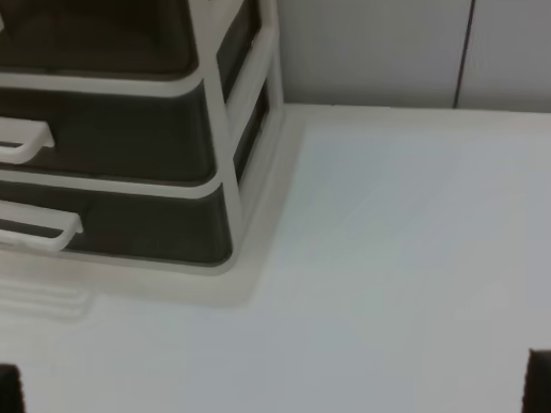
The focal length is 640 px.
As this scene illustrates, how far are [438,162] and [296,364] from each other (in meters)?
0.237

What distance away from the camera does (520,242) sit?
1.703ft

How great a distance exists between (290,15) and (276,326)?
306 mm

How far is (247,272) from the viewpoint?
20.35 inches

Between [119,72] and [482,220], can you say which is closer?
[119,72]

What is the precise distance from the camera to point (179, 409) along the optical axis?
1.447 ft

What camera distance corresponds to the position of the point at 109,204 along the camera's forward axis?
0.476 m

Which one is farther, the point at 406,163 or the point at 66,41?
the point at 406,163

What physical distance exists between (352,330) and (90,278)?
8.55 inches

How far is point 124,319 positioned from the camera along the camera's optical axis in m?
0.493

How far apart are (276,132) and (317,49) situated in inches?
3.74

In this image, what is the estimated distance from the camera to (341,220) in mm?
548

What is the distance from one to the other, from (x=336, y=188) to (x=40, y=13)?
0.295 m

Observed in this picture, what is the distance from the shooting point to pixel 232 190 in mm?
485

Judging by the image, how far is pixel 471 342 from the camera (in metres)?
0.463

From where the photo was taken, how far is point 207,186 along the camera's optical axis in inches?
17.80

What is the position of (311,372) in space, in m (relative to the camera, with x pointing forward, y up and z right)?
(0.454, -0.118, 0.025)

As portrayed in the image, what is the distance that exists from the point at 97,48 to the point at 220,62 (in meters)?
0.101

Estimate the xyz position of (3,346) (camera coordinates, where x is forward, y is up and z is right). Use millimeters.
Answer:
(484, -107, -207)

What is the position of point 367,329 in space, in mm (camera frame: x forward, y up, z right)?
(475, -91, 68)
